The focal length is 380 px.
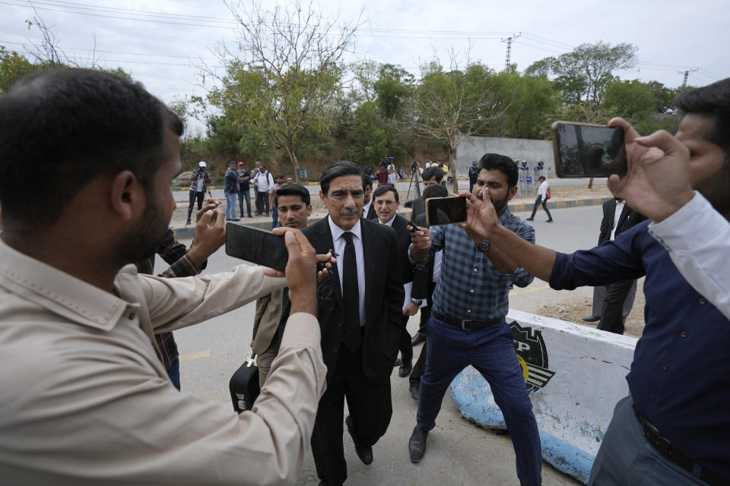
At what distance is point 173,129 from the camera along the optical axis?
0.99m

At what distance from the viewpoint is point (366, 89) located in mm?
33188

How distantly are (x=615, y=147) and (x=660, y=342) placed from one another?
71 centimetres

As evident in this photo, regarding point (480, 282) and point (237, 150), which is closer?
point (480, 282)

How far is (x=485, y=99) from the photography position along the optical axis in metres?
28.1

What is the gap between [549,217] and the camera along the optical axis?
38.5 ft

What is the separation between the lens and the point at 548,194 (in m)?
12.1

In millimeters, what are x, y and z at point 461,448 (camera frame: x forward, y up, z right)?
(2570, -1375, 648)

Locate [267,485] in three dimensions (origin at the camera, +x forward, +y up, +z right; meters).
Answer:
(0.74, -0.47, -0.19)

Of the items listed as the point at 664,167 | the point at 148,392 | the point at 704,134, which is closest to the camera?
the point at 148,392

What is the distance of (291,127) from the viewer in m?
11.0

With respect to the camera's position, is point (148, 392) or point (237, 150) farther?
point (237, 150)

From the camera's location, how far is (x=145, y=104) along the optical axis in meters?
0.85

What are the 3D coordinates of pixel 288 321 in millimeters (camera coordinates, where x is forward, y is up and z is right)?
(1032, -211, -205)

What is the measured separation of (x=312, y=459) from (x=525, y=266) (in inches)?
75.0

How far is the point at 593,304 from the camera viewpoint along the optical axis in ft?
14.9

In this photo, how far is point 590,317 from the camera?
4555 millimetres

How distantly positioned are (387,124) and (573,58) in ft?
87.6

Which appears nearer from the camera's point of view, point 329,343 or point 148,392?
point 148,392

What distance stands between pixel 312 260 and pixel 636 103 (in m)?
42.8

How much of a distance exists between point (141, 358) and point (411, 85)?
2836 cm

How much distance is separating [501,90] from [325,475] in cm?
3495

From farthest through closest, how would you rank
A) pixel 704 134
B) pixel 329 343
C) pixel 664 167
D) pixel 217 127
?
pixel 217 127
pixel 329 343
pixel 704 134
pixel 664 167
